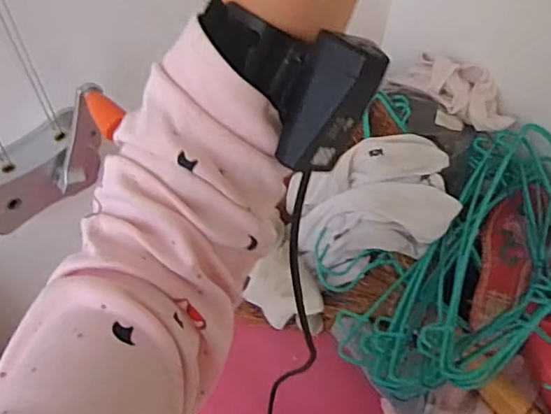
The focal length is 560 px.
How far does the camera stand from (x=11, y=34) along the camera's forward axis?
0.50 m

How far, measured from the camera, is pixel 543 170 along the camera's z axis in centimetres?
77.1

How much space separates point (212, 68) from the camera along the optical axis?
0.28 m

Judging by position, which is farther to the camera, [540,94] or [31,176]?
[540,94]

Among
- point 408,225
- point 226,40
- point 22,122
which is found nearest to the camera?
point 226,40

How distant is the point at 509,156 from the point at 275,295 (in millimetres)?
374

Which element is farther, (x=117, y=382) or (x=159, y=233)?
(x=159, y=233)

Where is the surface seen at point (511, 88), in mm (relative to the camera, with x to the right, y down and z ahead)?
(366, -184, 872)

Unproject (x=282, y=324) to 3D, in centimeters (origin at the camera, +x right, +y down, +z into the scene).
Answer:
(1.0, 16.6, 79.0)

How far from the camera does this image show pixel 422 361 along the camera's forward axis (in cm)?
62.6

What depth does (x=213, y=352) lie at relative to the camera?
1.061 ft

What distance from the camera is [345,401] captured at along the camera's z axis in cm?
76.9

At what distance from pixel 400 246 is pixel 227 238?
0.46 meters

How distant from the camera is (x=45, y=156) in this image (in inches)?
23.97

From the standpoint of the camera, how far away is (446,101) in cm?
82.0

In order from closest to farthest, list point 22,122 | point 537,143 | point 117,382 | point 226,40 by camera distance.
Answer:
point 117,382 → point 226,40 → point 22,122 → point 537,143

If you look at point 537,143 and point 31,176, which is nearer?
point 31,176

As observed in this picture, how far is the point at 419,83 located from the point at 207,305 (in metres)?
0.63

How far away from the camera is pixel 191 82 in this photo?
0.28m

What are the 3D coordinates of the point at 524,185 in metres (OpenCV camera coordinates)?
(0.341, -0.029, 0.770)

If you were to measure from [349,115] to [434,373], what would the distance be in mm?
436

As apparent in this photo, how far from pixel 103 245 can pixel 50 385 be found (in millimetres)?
78

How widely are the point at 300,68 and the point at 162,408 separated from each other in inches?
6.85
